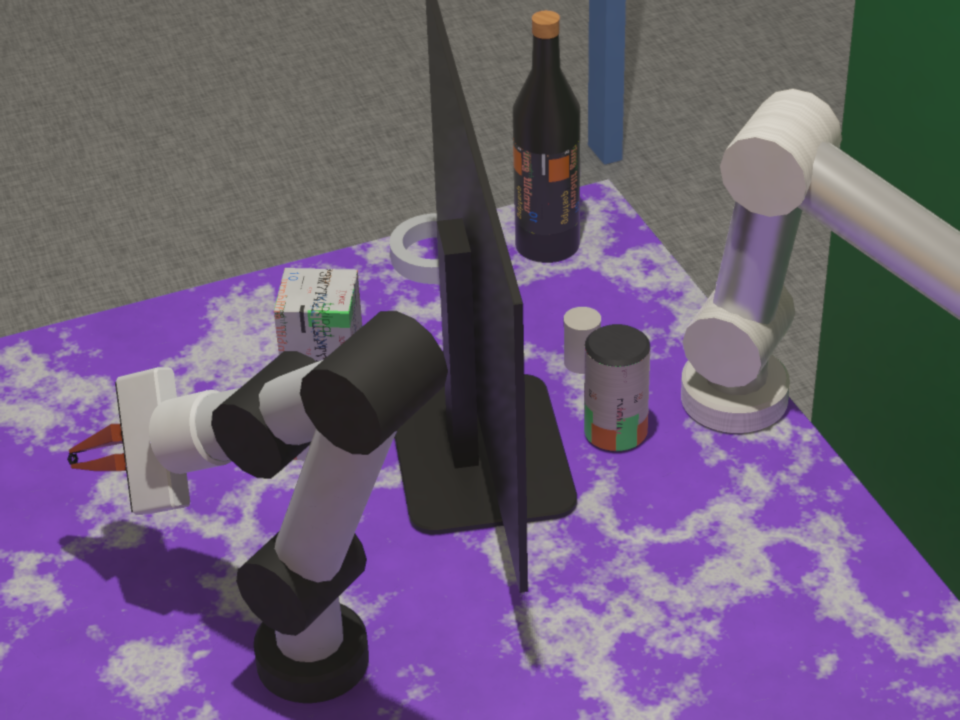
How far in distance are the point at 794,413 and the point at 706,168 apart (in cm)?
167.6

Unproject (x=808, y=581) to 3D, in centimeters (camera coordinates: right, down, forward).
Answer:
(31.4, 21.1, 188.1)

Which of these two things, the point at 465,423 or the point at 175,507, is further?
the point at 465,423

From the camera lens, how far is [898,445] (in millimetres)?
2614

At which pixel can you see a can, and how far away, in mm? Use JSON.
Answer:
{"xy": [616, 387], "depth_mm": 1970}

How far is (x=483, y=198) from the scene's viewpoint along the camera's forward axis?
5.552 feet

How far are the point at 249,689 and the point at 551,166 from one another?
2.349 ft

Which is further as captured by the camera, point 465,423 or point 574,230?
point 574,230

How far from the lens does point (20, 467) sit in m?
2.04

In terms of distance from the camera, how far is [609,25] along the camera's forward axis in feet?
11.53

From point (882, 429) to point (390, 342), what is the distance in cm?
129.7

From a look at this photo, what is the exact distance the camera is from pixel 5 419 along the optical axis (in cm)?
209.6

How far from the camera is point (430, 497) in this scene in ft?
6.47

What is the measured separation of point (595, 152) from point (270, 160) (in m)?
0.62

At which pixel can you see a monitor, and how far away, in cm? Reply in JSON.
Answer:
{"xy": [478, 357], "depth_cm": 189.6}

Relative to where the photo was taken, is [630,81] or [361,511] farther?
[630,81]

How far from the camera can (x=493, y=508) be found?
1956mm

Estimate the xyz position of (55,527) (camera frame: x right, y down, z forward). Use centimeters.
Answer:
(-42.4, 16.7, 196.7)

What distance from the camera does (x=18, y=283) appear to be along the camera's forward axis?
3.47m
